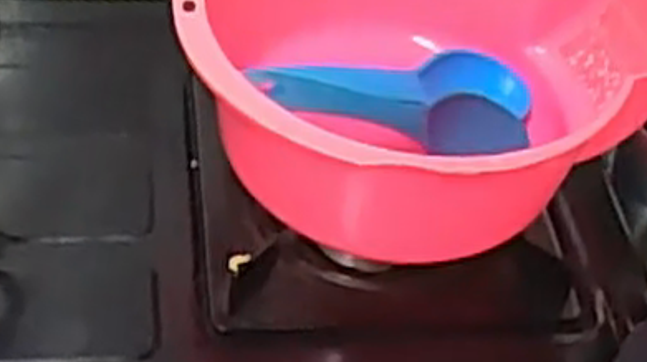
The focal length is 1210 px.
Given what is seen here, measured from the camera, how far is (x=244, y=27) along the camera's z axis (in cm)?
73.3

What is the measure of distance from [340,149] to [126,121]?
0.722 feet

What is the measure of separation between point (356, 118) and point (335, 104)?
0.013 m

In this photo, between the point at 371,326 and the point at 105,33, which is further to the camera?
the point at 105,33

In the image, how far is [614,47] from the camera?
2.310 ft

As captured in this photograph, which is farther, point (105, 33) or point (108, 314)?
point (105, 33)

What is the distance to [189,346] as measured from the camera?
2.111 feet

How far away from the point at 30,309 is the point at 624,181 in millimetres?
394

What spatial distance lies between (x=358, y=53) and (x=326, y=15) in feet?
0.134

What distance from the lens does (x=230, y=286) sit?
0.647 m

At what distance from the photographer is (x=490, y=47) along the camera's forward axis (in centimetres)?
74.8

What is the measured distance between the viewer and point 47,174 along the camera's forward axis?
72.5 cm

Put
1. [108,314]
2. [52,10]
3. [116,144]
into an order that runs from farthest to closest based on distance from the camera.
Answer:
[52,10], [116,144], [108,314]

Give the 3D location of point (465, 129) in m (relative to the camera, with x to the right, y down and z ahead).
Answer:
(0.079, -0.029, 0.676)

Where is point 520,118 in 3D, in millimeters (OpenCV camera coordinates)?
(115, -37, 714)

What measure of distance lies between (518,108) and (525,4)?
0.069 metres

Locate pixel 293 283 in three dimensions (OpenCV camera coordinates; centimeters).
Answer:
(-1.7, 5.6, 67.0)

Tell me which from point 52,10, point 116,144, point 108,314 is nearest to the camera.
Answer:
point 108,314

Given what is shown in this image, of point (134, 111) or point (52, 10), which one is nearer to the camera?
point (134, 111)

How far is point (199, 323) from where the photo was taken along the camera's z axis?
2.149 ft

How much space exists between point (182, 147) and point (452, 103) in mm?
171

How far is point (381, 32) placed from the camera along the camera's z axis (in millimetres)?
762

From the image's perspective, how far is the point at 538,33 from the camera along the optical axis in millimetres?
743
